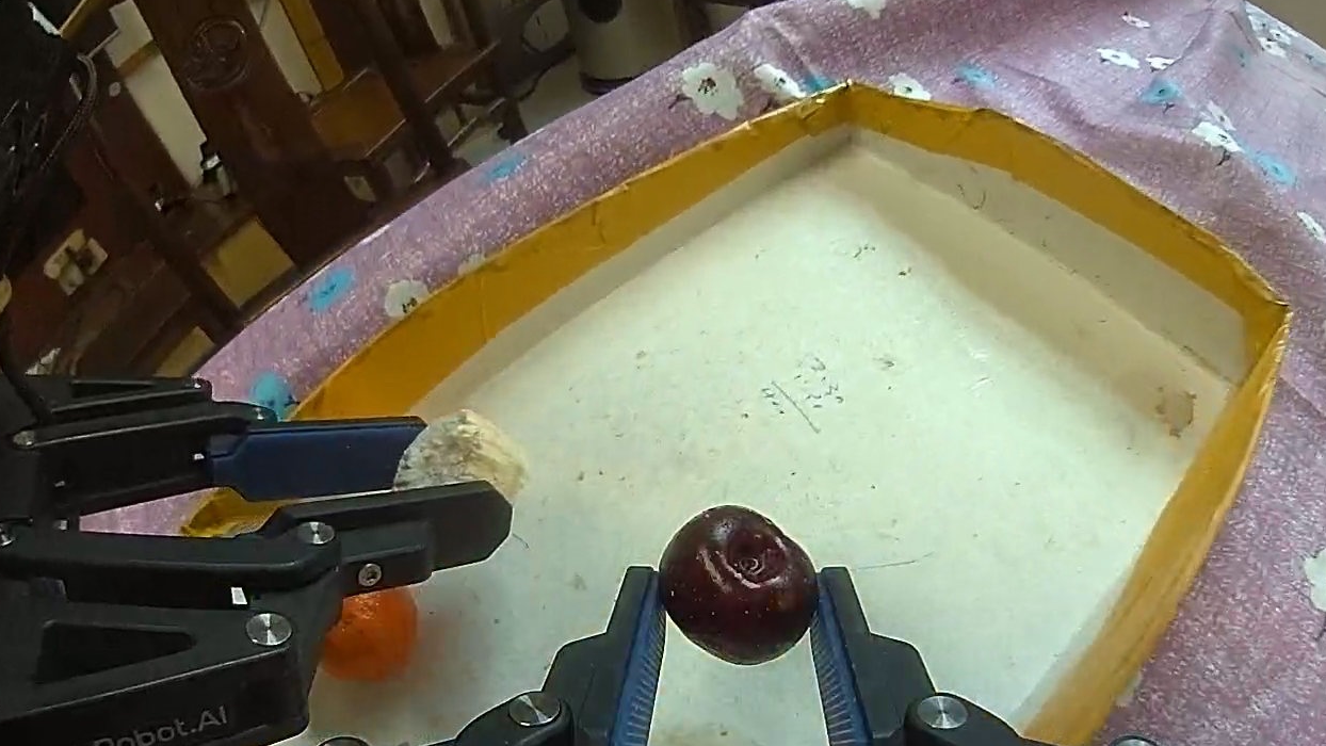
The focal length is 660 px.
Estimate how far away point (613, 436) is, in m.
0.19
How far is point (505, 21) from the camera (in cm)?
162.4
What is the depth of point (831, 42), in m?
0.26
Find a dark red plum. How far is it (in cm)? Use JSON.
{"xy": [741, 582], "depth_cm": 10.9}
